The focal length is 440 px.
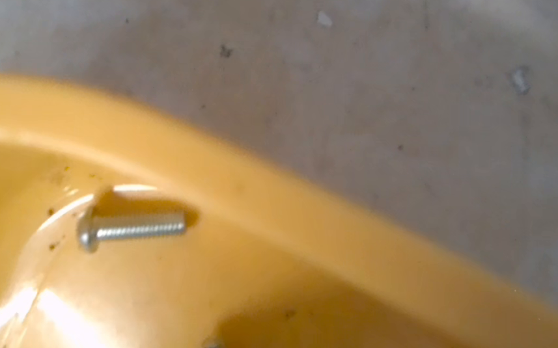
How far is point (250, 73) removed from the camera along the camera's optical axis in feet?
0.33

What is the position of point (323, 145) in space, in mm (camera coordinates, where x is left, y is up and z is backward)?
(-10, 7, -105)

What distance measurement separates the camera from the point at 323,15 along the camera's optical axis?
102 millimetres

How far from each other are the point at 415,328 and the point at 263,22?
7.3cm

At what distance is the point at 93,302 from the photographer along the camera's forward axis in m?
0.10

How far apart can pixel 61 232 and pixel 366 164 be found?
0.235ft

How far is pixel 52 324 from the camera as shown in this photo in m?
0.10

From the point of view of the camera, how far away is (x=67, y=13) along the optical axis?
0.306 feet

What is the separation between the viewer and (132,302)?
10.0 cm

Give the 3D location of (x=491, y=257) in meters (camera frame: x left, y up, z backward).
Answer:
(-0.047, -0.017, -0.113)

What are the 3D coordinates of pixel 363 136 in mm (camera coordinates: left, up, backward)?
(-19, 9, -106)

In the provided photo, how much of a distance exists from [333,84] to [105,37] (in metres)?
0.05

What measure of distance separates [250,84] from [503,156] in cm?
6.0

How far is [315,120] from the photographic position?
10.4 centimetres

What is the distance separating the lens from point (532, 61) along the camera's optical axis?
10.9cm

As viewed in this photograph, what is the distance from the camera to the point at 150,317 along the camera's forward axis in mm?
101

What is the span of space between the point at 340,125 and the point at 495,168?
3.7cm
